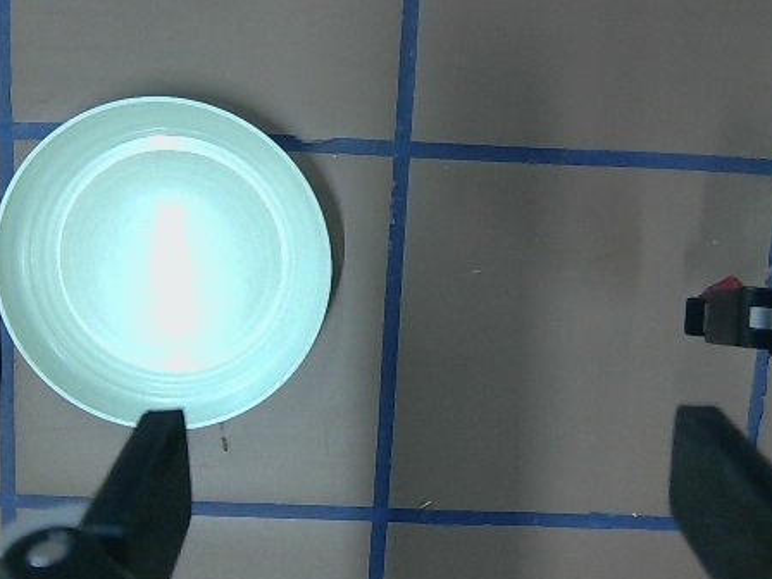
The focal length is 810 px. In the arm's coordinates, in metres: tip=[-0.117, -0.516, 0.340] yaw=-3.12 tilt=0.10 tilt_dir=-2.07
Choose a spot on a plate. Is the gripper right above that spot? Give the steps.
Plate: pixel (159, 259)
Where the gripper would land: (375, 228)
Offset right in the image ≈ -0.130 m
Offset up in the image ≈ -0.015 m
Image right, in the arm's axes = (cos(yaw), sin(yaw)) = (cos(-3.12), sin(-3.12)) = (-1.000, -0.022)
Image up, in the arm's axes = (-sin(yaw), cos(yaw)) = (0.022, -1.000)
Move = offset right × image right + offset up × image up = -0.130 × (-1.000, -0.022) + (-0.015) × (0.022, -1.000) = (0.130, 0.018) m
Goal = tip + move = (-0.117, -0.516) + (0.130, 0.018) = (0.013, -0.498) m
Distance to move = √(0.130² + 0.018²) = 0.131 m
Lined up (within 0.02 m)? 0.131 ≥ 0.02, so no
